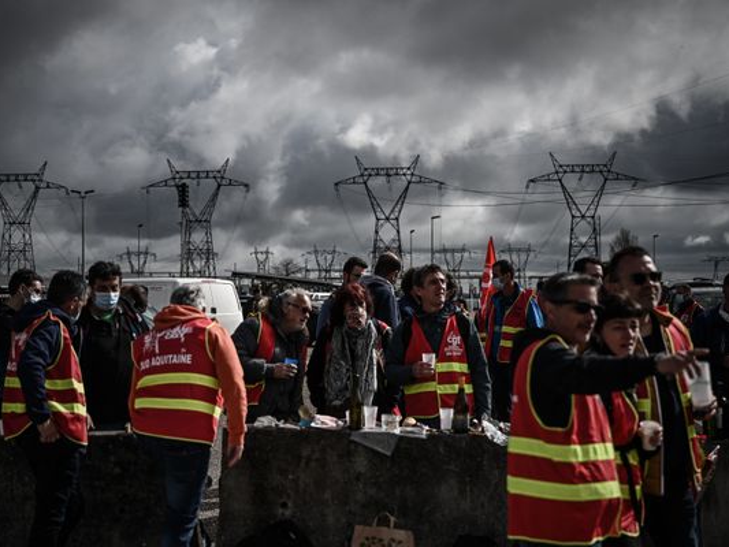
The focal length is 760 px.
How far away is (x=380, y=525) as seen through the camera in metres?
4.81

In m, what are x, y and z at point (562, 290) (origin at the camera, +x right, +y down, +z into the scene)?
(0.80, 0.07, 3.09)

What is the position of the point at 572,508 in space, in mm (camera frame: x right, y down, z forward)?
(804, 907, 2950)

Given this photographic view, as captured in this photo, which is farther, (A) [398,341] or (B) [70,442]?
(A) [398,341]

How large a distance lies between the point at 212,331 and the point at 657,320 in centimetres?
238

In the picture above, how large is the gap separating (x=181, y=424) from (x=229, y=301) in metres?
11.5

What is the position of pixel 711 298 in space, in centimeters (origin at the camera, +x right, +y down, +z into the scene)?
(932, 68, 2050)

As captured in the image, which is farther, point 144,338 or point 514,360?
point 144,338

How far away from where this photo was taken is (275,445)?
16.4ft

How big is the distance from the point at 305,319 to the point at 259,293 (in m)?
15.1

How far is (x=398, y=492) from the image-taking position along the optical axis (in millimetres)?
4900

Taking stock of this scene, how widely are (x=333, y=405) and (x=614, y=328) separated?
2.81m

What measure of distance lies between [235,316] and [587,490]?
1307 centimetres

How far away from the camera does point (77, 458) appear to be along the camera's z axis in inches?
180

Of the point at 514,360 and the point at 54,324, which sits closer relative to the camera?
the point at 514,360

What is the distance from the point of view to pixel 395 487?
4.90m

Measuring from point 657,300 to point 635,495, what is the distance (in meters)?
1.03

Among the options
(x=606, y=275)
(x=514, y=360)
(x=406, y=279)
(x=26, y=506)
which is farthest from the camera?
(x=406, y=279)

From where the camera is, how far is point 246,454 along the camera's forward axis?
5.01m

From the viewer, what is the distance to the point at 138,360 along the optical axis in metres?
4.49

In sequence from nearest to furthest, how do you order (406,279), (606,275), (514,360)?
(514,360) < (606,275) < (406,279)

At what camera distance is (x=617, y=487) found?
10.1 ft

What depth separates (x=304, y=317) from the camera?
18.6 ft
